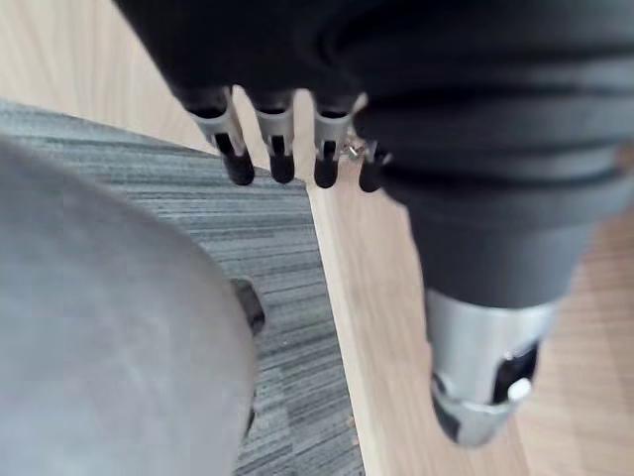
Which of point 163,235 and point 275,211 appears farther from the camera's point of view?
point 275,211

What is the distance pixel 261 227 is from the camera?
52.5 centimetres

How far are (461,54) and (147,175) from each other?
1.671 ft

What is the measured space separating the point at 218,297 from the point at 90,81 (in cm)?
37.5

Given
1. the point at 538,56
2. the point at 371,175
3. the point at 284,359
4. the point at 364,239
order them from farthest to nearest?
the point at 364,239
the point at 284,359
the point at 371,175
the point at 538,56

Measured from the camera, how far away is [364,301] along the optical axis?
514 millimetres

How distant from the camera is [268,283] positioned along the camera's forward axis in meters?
0.508

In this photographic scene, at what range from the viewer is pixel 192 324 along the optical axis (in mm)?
66

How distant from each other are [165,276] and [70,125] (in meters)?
0.510

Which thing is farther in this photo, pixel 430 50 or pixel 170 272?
pixel 170 272

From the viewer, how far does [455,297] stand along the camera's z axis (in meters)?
0.052

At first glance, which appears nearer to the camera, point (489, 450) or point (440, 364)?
point (440, 364)

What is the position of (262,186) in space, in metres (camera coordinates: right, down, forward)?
(-0.115, -0.106, 0.544)

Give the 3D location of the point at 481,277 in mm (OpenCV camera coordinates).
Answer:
(25, 5, 47)

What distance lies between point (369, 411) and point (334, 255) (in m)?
0.265

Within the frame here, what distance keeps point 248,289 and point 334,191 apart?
0.440 m

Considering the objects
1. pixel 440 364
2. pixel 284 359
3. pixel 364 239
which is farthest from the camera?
pixel 364 239

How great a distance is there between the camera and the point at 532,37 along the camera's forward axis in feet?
0.111

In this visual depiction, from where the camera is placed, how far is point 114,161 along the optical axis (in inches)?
17.16

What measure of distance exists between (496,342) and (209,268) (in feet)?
0.212

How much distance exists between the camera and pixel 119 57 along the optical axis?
285 millimetres

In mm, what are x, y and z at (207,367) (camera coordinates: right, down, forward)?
(-27, 28, 68)

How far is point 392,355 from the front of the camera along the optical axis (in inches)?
20.38
